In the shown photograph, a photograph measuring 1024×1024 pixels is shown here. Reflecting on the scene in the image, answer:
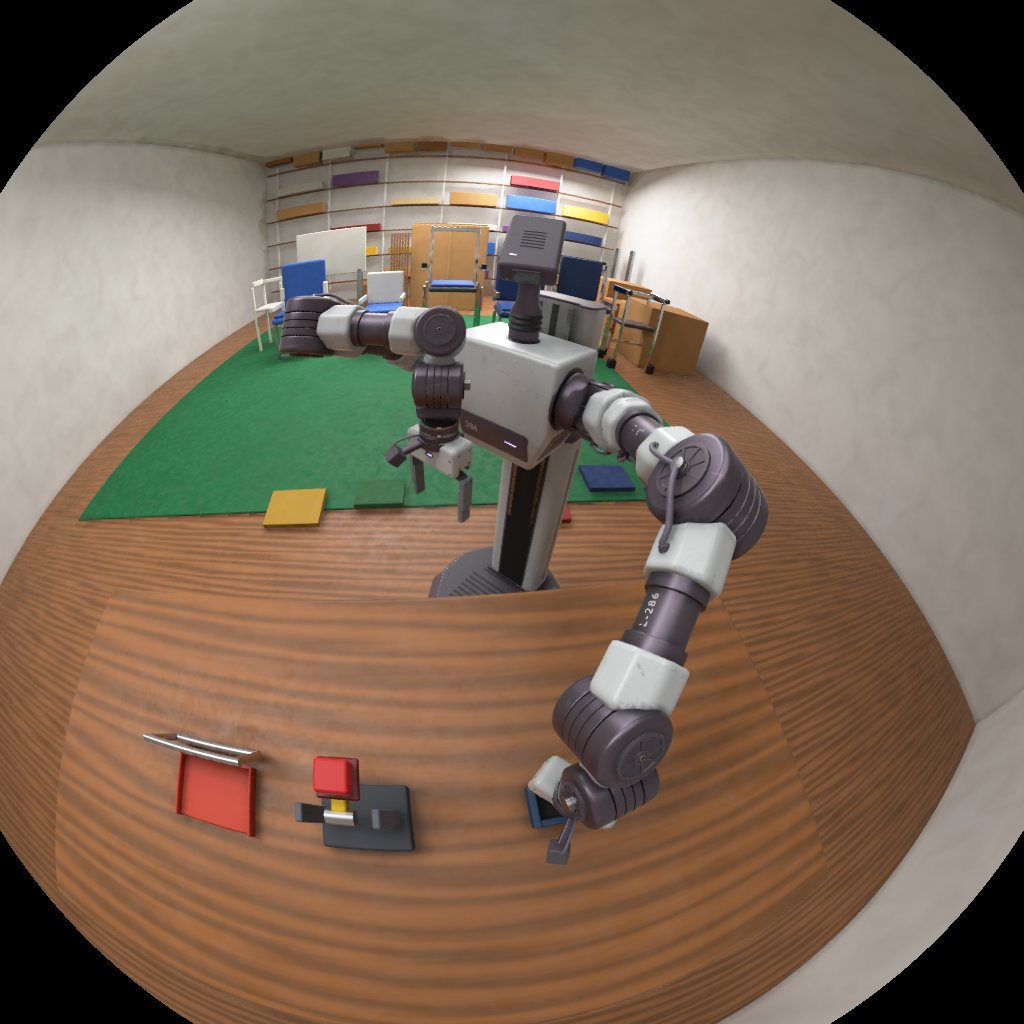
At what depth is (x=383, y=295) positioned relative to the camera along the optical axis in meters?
3.566

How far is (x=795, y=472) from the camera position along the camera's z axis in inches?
114.46

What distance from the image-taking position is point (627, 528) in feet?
6.610

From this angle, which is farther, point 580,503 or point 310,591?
point 580,503

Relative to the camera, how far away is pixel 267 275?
5632 millimetres

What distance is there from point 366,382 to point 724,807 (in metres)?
3.649

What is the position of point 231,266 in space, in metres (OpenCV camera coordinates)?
(-5.191, -4.543, 4.183)

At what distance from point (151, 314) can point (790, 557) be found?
737.9 cm

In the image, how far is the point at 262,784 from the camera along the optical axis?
371 millimetres

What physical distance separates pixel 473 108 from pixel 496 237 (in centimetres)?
331.9

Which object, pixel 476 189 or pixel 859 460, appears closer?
pixel 859 460

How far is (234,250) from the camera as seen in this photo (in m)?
4.095

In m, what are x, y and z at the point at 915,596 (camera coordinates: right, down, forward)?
(3.611, 0.756, 1.721)

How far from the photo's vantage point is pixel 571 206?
562.3 centimetres

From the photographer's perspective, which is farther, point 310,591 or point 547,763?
point 310,591

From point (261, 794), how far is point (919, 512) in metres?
4.241

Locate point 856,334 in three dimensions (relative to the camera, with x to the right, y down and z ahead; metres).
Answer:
(3.447, -1.776, 2.141)

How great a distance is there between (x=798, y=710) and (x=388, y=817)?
6.118 ft

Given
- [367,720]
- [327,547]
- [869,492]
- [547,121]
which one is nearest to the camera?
[367,720]

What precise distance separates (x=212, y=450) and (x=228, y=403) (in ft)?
3.057

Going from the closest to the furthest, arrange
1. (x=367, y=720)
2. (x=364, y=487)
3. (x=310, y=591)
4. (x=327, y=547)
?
(x=367, y=720)
(x=310, y=591)
(x=327, y=547)
(x=364, y=487)

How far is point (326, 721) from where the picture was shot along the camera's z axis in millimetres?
484

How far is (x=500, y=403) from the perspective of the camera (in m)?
0.681
